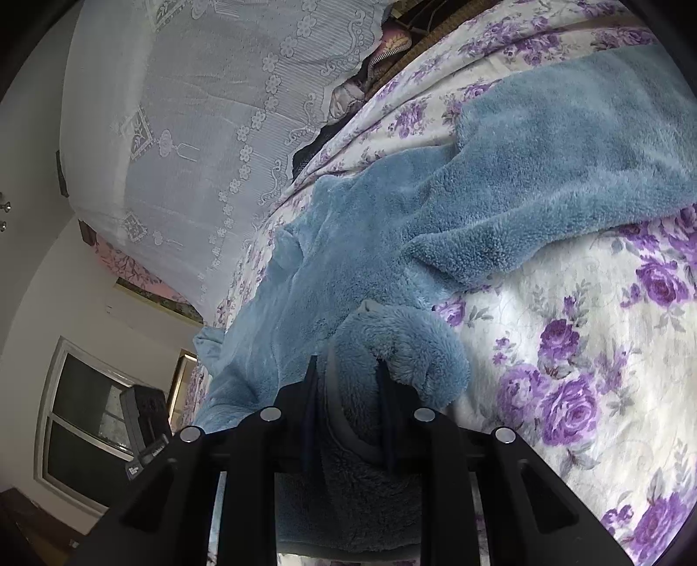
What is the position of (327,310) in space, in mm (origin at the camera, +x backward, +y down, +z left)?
(-182, 10, 15)

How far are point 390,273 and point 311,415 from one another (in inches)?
3.04

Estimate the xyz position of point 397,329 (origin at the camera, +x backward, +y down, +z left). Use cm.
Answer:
(-11.1, 1.4, -2.0)

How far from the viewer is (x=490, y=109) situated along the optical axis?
0.107 m

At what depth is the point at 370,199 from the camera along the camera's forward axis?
0.205 meters

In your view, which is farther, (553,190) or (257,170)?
(257,170)

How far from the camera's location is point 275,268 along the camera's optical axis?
34.3 cm

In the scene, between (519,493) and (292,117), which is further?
(292,117)

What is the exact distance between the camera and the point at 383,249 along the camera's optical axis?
0.151 meters

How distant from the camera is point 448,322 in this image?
11.2 cm

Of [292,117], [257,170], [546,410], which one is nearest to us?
[546,410]

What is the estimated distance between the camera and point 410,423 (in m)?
0.076

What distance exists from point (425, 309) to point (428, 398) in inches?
1.56

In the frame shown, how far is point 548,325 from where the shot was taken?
0.250 ft

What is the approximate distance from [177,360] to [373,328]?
1971 millimetres

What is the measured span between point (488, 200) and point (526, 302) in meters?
0.048

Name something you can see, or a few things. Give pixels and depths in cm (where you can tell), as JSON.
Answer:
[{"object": "window", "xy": [79, 418]}, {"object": "floral sheet", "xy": [588, 370]}, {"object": "blue garment", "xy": [392, 344], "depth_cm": 11.0}, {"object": "white lace curtain", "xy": [196, 131]}]

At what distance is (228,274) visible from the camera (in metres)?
0.984
